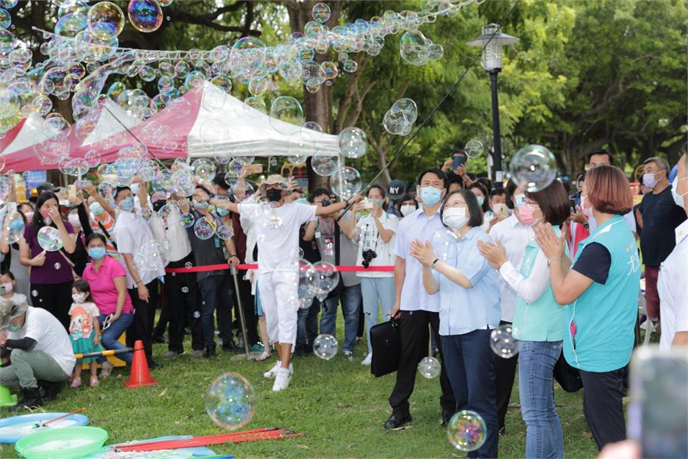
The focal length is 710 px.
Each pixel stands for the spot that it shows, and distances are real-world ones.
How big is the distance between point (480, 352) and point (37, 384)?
14.2 feet

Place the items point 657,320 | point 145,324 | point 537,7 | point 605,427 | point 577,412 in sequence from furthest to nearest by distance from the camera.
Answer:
point 537,7
point 145,324
point 657,320
point 577,412
point 605,427

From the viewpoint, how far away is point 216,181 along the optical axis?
8609 mm

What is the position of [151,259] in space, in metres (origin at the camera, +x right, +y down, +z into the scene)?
(-2.12, 0.33, 7.88)

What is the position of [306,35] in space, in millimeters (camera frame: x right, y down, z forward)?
(-425, -2207, 8148)

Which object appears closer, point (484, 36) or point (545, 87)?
point (484, 36)

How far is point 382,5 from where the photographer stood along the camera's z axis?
13.6 metres

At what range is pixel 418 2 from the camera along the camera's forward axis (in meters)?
14.7

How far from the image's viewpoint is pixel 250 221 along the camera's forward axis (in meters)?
7.71

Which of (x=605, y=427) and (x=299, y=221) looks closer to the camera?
(x=605, y=427)

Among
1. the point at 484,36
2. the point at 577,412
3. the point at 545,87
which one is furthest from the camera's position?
the point at 545,87

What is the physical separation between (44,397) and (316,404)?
2652 mm

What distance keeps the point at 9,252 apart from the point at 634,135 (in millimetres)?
37161

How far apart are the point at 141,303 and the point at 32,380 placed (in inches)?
64.7

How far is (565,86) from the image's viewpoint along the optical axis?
32.9 m

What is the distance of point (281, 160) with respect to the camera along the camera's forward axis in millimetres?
13914

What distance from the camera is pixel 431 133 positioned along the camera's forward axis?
20891 millimetres

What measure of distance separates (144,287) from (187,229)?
107 cm

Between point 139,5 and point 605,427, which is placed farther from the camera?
point 139,5

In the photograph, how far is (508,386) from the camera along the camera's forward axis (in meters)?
5.23

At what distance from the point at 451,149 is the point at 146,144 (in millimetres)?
23598

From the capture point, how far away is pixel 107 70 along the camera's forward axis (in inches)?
441

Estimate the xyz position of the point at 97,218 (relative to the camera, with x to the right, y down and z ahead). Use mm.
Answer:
(-3308, -144, 9570)
